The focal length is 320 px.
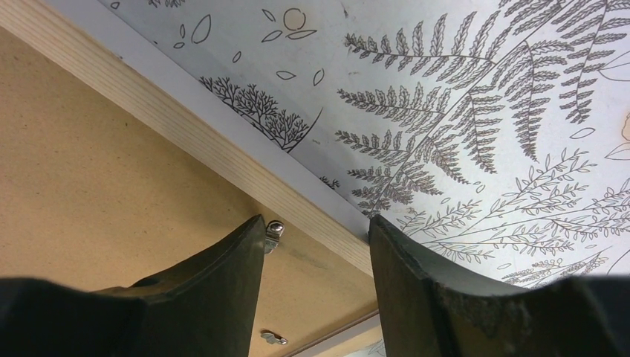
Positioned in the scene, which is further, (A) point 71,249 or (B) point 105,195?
(A) point 71,249

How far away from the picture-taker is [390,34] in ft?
0.37

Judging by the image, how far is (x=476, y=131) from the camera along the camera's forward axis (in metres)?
0.14

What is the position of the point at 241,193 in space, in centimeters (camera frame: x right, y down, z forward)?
(-3.3, 0.5, 13.9)

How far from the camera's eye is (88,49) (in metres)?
0.10

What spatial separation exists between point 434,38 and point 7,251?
21.7cm

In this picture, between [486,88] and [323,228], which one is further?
[323,228]

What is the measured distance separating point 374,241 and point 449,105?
6.2 cm

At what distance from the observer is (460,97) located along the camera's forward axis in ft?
0.41

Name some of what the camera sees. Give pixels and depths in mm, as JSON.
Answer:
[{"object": "metal turn clip", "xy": [273, 230], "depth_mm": 152}, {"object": "rail", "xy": [171, 123], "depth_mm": 114}]

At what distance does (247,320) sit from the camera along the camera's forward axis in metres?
0.11

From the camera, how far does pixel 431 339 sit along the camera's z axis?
6.4 centimetres

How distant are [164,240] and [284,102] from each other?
90mm

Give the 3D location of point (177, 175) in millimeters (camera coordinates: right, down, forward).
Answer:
(-57, -3, 131)

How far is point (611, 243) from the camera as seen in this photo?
0.594 ft

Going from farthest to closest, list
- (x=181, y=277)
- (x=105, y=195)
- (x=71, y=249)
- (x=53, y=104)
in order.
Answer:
(x=71, y=249), (x=105, y=195), (x=53, y=104), (x=181, y=277)

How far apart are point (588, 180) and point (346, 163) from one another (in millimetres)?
118

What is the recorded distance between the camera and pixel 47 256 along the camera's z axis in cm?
16.1
